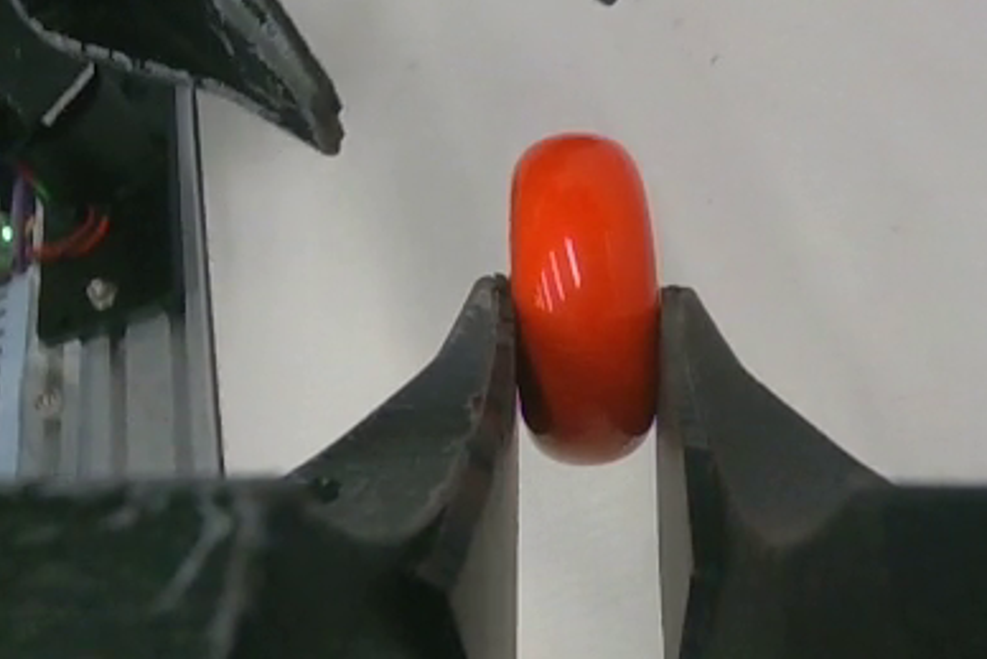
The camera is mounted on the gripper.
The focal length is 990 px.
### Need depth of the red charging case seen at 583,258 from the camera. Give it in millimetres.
Approximately 130 mm.

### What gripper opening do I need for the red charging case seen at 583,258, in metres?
Approximately 0.019 m.

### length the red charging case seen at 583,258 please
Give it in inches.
Approximately 1.8 in.

